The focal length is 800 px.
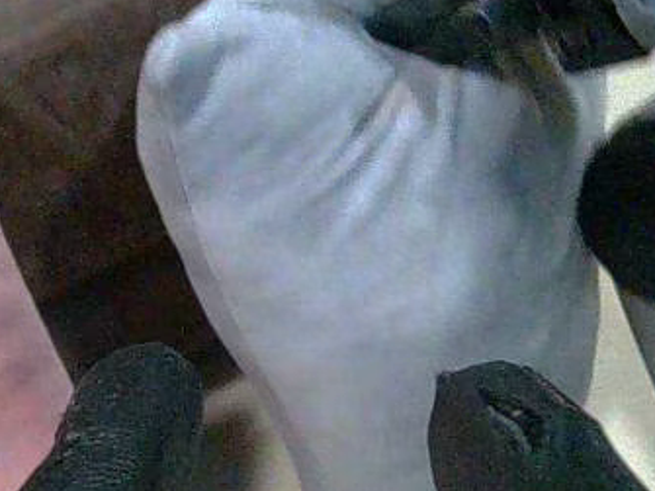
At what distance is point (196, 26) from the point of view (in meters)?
0.25

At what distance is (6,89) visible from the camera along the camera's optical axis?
31.1 centimetres

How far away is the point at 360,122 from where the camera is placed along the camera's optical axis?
276mm

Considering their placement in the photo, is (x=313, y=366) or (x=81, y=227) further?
(x=81, y=227)

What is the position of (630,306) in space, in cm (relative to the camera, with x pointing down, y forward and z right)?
(3.0, 39.9, 14.5)

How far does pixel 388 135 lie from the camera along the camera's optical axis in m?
0.28

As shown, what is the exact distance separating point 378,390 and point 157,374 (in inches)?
9.98

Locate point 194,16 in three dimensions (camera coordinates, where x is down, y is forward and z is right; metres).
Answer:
(-0.070, 0.252, -0.041)

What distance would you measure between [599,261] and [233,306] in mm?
182

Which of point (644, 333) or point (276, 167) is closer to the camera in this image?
point (276, 167)

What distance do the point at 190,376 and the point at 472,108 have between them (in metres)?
0.22

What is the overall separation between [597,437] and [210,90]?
0.20 meters

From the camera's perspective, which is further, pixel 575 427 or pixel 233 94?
pixel 233 94

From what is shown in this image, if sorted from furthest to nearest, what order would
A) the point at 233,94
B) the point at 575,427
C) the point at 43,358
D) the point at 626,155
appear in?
the point at 626,155 > the point at 43,358 > the point at 233,94 > the point at 575,427

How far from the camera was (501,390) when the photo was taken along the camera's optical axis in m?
0.09

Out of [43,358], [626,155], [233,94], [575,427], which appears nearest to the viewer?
[575,427]

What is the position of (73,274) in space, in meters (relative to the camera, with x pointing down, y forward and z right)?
(0.015, 0.401, -0.131)

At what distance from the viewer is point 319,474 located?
390 mm

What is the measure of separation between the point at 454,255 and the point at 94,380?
0.785 ft

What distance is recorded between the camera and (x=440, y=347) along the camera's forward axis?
324 mm

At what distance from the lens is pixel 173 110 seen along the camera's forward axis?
0.819ft

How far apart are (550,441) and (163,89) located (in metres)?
0.20

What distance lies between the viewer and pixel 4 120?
0.32 m
